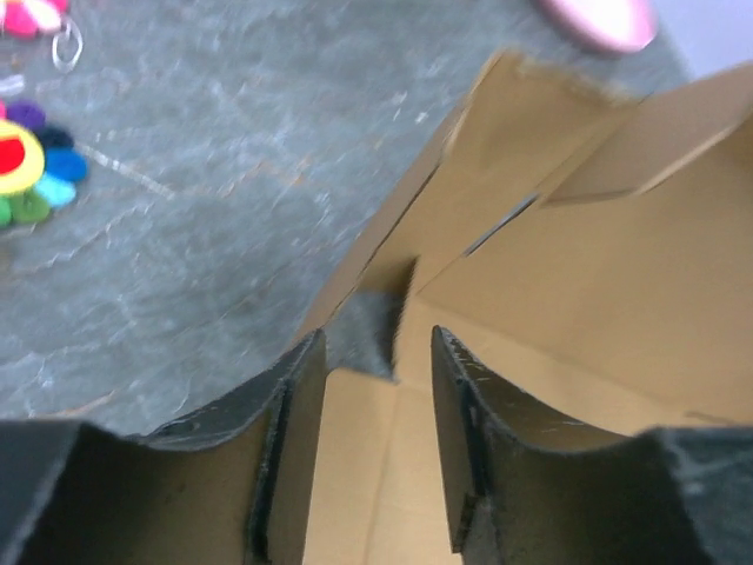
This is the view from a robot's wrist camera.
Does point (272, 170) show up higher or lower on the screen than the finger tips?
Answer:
higher
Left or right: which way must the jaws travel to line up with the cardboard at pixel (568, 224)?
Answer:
right
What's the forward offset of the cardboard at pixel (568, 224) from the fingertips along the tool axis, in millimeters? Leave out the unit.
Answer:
88
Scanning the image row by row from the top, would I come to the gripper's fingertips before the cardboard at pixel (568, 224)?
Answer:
no
